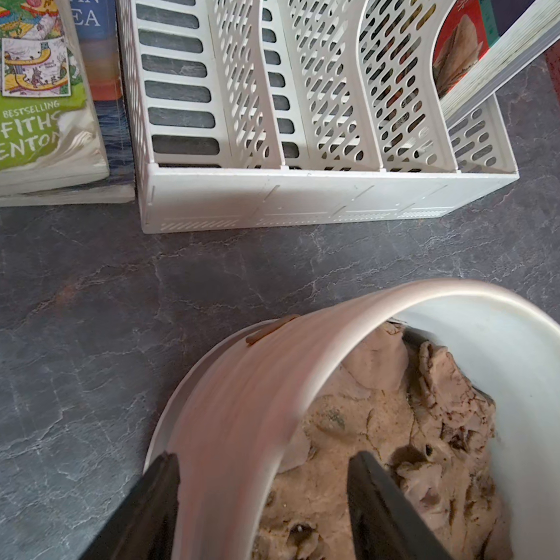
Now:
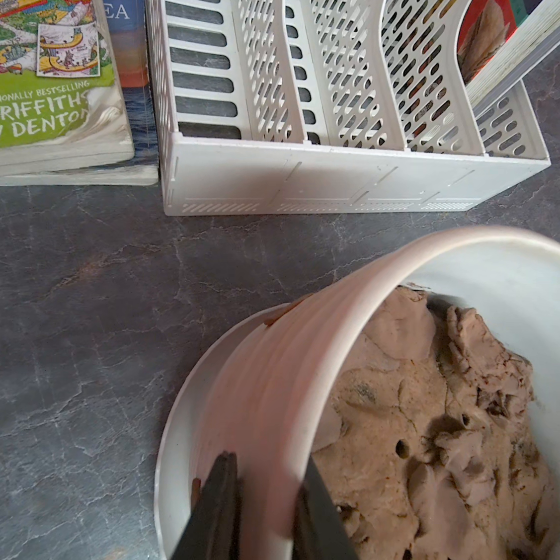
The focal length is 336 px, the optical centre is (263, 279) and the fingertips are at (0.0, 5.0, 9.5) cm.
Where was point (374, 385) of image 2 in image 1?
[345, 411]
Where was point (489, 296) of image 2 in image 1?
[459, 337]
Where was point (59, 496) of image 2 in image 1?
[44, 522]
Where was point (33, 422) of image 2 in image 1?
[14, 451]
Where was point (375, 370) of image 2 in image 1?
[347, 397]
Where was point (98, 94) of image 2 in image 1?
[69, 119]
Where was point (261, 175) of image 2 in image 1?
[239, 197]
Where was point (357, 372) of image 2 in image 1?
[329, 398]
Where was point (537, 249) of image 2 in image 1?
[504, 304]
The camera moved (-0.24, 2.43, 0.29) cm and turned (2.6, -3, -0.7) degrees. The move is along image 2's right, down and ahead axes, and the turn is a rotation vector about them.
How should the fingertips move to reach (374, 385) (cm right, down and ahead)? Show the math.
Same point in image 1: (345, 411)
Lens distortion: small
Corrected for the turn = (345, 411) rotated by (-2.6, 3, 0.7) degrees = (364, 432)
Parallax in y = 432 - 385 = 47 px
Pixels from centre = 432 - 279 = 153 px
Depth = (focal length * move down - pixels from centre * move ahead) / parallax = (336 * 2.43 - 153 * 0.29) / 47 = (816.48 - 44.37) / 47 = 772.11 / 47 = 16.4 cm
Right of the camera ≈ 5.4 cm
Down from the camera ≈ 4.9 cm
Offset = (right, down, depth) - fingertips = (5.4, 4.9, 16.4) - (0.0, 5.0, 9.5) = (5.4, -0.1, 6.9) cm
Between the fingers? no
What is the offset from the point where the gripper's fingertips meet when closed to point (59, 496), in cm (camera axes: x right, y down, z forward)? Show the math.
Same point in image 1: (44, 522)
Lens distortion: small
Corrected for the turn = (44, 522) rotated by (-2.6, 3, 0.7) degrees = (58, 535)
Parallax in y = 535 - 496 = 39 px
Pixels from centre = 535 - 279 = 256 px
Depth = (focal length * move down - pixels from centre * move ahead) / parallax = (336 * 2.43 - 256 * 0.29) / 39 = (816.48 - 74.24) / 39 = 742.24 / 39 = 19.0 cm
Right of the camera ≈ -11.6 cm
Down from the camera ≈ 11.5 cm
Offset = (right, down, depth) - fingertips = (-11.6, 11.5, 19.0) - (0.0, 5.0, 9.5) = (-11.6, 6.5, 9.5) cm
Between the fingers? no
